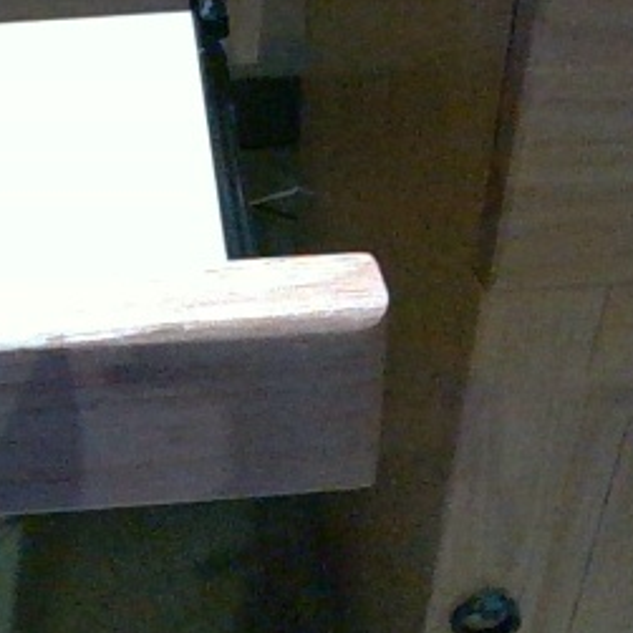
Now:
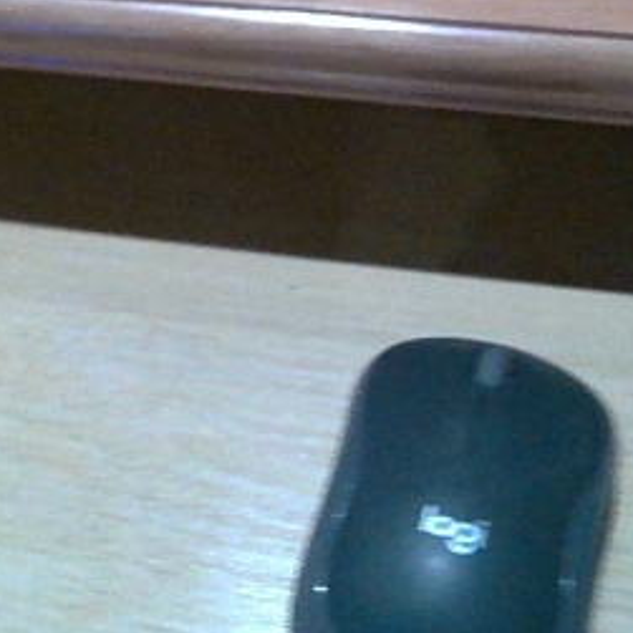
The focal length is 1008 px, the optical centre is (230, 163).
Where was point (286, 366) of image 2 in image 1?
out of view
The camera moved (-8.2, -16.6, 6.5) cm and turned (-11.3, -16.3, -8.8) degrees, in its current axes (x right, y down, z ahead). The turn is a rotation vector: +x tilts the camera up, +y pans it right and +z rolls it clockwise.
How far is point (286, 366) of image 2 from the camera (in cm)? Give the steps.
Match in image 1: out of view, so can't triangulate
Depth ≈ 27.6 cm
